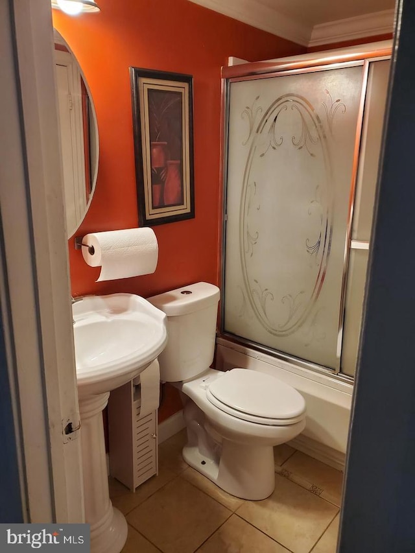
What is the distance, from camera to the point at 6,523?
0.86 metres

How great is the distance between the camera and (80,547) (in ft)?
3.16

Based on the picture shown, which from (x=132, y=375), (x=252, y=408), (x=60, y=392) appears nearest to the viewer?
(x=60, y=392)

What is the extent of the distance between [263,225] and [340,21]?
1204 mm

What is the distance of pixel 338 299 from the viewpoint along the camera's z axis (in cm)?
202

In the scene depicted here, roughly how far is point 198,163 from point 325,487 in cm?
165

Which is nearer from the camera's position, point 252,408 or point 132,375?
point 132,375

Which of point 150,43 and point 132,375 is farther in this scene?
point 150,43

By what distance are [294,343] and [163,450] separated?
88 centimetres

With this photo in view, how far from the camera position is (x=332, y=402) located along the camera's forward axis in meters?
2.04

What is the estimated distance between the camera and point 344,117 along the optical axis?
184 centimetres

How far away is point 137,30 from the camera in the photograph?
1.76 metres

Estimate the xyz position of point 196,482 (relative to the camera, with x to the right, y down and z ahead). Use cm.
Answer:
(-5, 97, 208)

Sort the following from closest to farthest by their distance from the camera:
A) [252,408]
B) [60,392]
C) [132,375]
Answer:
[60,392], [132,375], [252,408]

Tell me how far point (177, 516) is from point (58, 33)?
1935 millimetres

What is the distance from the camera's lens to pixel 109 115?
5.72 feet

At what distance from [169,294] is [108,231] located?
1.48 feet

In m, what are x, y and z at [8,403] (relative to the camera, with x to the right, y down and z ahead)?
(-0.37, 0.24, 0.83)

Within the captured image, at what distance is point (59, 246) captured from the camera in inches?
33.6

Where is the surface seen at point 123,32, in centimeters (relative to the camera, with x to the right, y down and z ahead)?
(-33, -95, 171)

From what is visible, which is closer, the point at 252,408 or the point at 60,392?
the point at 60,392

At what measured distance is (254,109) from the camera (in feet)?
6.95

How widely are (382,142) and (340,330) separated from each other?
1678 mm
